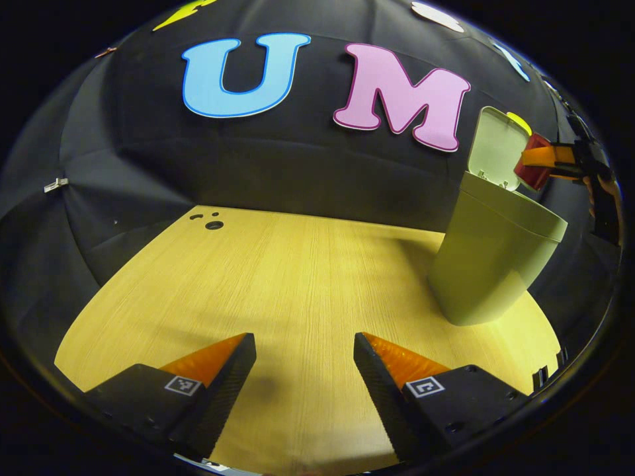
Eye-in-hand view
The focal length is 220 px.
Roughly how far is the desk at (289, 278) from point (426, 136) in the actual scene? Answer in a sentence.
Answer: I get 53.2 centimeters.
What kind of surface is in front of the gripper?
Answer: A light wood-look tabletop
the desk at (289, 278) further than 70 centimeters from cam
(yes/no)
Answer: no
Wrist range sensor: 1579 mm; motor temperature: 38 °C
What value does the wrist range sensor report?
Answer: The wrist range sensor reports 1579 mm.
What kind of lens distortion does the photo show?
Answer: Strong fisheye distortion with dark corners
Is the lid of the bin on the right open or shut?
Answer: The bin's lid is open.
